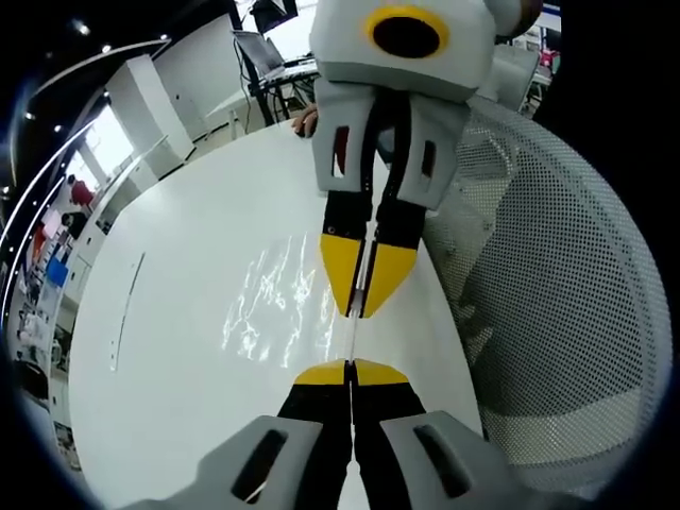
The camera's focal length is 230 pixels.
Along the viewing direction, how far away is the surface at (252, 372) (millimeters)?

About 206 mm

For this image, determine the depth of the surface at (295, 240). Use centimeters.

About 30.2 cm

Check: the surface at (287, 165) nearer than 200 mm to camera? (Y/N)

N

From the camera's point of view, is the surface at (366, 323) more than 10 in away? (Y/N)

N

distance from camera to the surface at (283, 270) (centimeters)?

About 27.8 cm

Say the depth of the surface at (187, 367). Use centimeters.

About 21.7 cm

